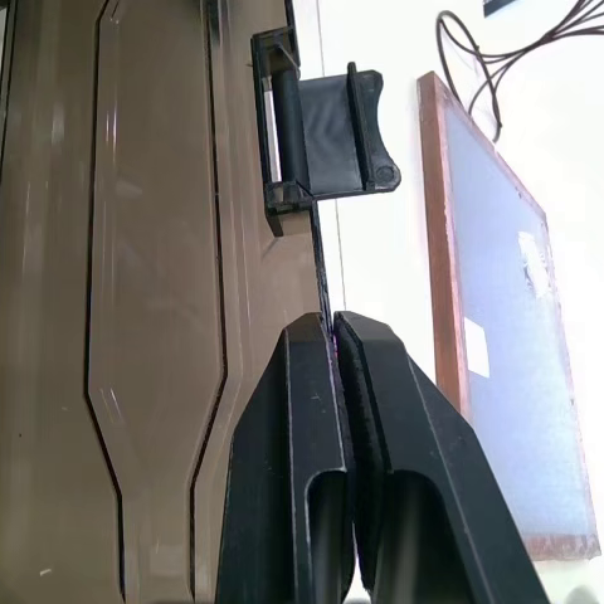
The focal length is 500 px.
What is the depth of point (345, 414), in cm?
7.1
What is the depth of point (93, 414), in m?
0.142
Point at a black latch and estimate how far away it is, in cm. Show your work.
Pixel: (331, 151)
Edges: (259, 135), (377, 113)
Span in the image = sqrt((377 - 259)^2 + (135 - 113)^2) = 120 px
Physical span ≈ 2.9 cm
Depth = focal length * physical span / span in the image = 500 * 2.9 / 120 = 12.1 cm
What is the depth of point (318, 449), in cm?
6.2
